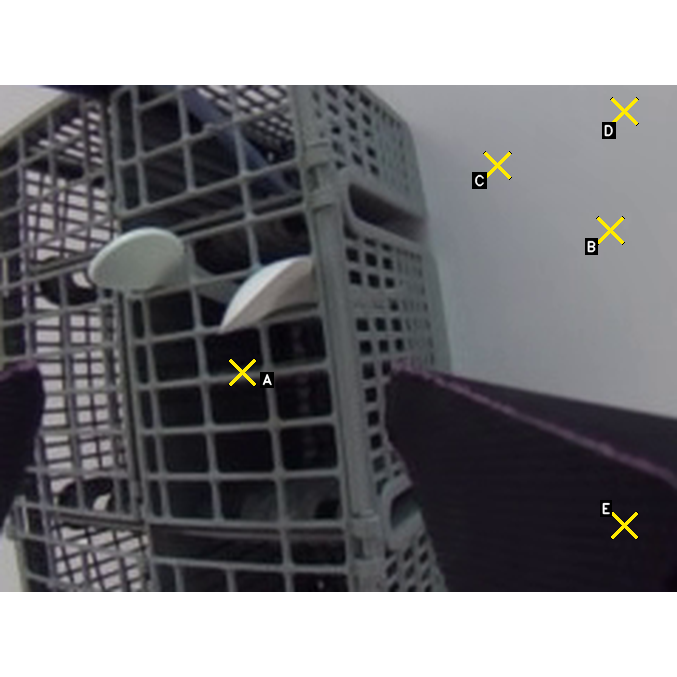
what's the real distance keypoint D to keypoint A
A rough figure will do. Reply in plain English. 19 cm or so.
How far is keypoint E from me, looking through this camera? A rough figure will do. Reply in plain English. About 6 cm.
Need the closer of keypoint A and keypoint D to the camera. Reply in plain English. Looks like keypoint A.
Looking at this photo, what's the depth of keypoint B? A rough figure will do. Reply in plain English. I'd say 25 cm.
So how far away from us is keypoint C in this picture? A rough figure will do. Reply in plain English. 27 cm or so.
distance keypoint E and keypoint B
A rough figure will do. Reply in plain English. They're about 22 cm apart.
